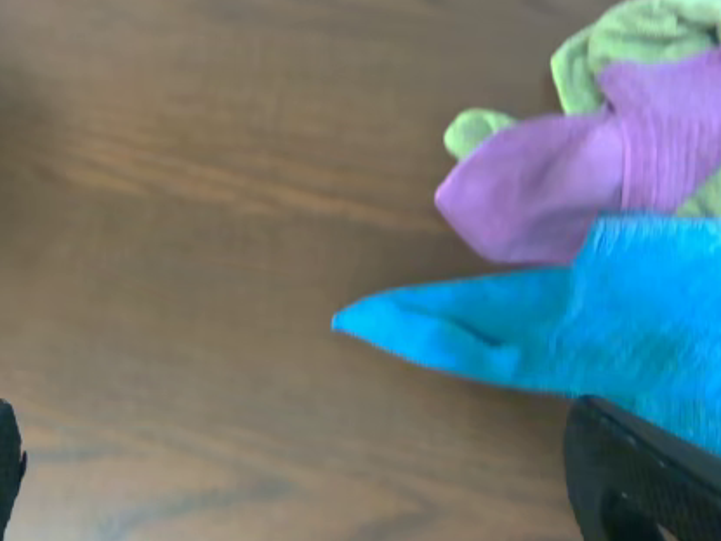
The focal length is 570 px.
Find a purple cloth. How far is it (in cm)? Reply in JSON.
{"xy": [560, 169], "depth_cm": 36.7}
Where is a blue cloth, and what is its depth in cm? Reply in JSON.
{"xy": [680, 326], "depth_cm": 34.4}
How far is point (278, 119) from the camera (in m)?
0.458
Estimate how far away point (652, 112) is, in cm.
36.0
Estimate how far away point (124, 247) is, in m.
0.404
